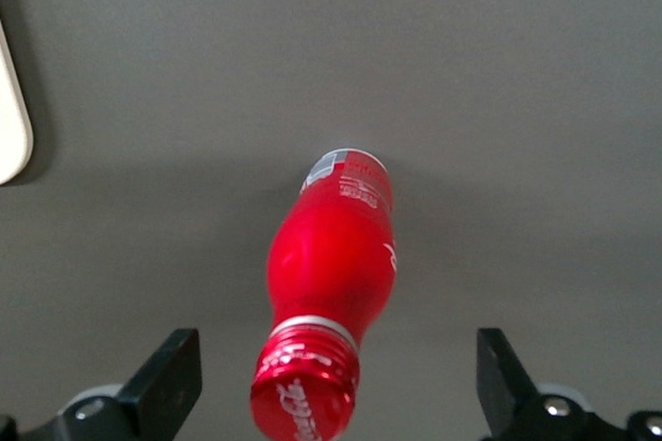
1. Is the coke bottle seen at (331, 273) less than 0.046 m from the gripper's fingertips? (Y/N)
Y
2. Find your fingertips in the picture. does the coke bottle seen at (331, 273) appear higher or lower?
higher
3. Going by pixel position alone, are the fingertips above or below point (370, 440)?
above
